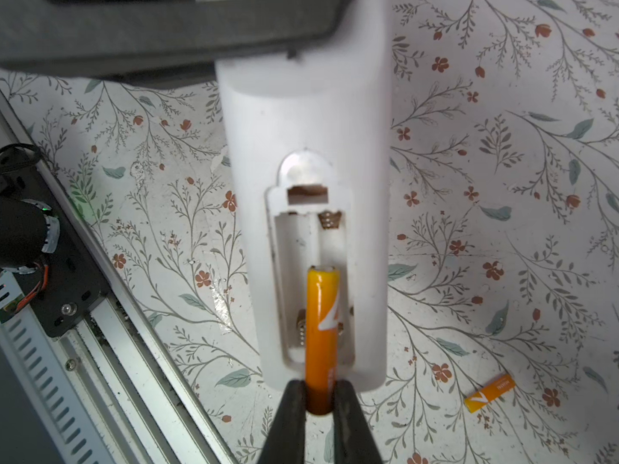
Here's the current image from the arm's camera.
Q1. Now find how far the spot at pixel (130, 416) is from the spot at pixel (166, 7). Measure in centimetres. Roughly is fine. Just the number.
A1. 32

Q2. What depth would a depth sensor at the camera report for the spot at pixel (130, 416)? Measure in centimetres. Roughly is fine. Just the number.
A2. 27

Q3. What's the length of the vector from the spot at pixel (410, 443) to the spot at pixel (134, 10)? Measure in centimetres. Roughly is fine. Just the number.
A3. 30

Q4. Determine whether the spot at pixel (410, 443) or the spot at pixel (275, 2) is closer to the camera.
A4. spot at pixel (275, 2)

Q5. Camera-to-spot at pixel (437, 337) range? Measure in centimetres. Roughly is fine. Just the number.
A5. 25

Q6. Report the depth value at the spot at pixel (166, 7). Measure in centimetres. Roughly is fine. Just the number.
A6. 7

Q7. Checking: how far is the spot at pixel (57, 289) from my camera right now? Measure in centimetres. Roughly is fine. Just the number.
A7. 29

